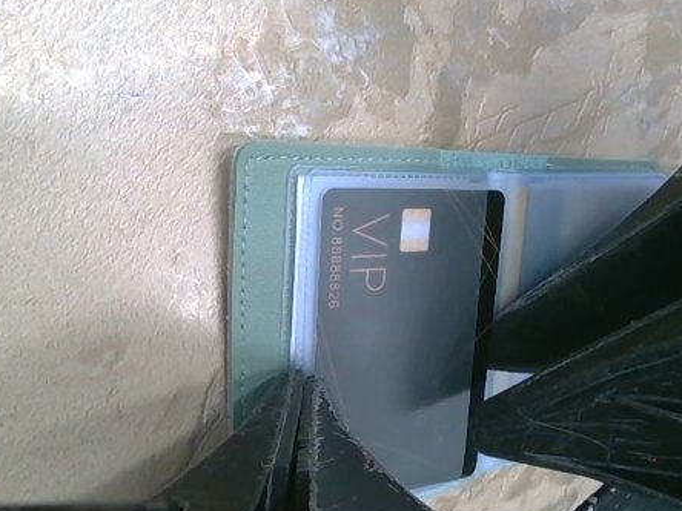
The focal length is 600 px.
Give me the range from the camera to the spot at (105, 359). Report lengths in cm. About 12.6 centimetres from the camera.
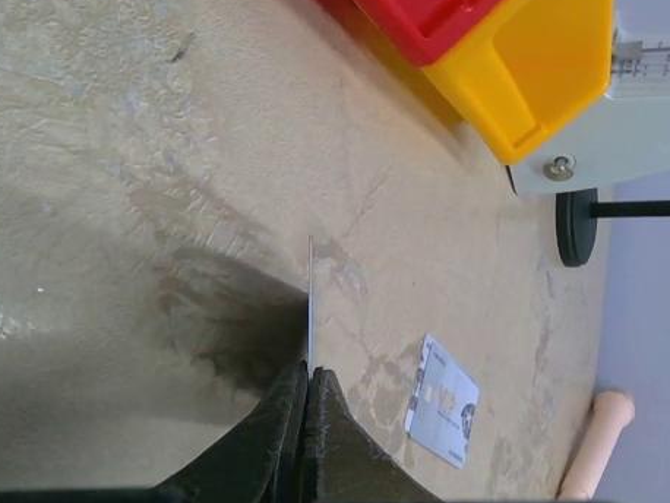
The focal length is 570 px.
Give me the range from the camera to the spot at (293, 171). Report lengths in cm. About 21.4 centimetres from the camera.
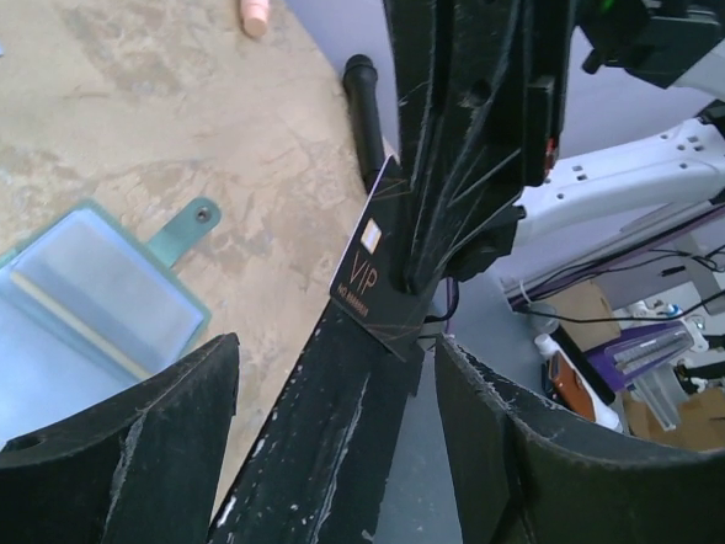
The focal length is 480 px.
Give me the range from the camera to the spot at (220, 175). Report lengths in cm. About 38.8 centimetres from the camera.
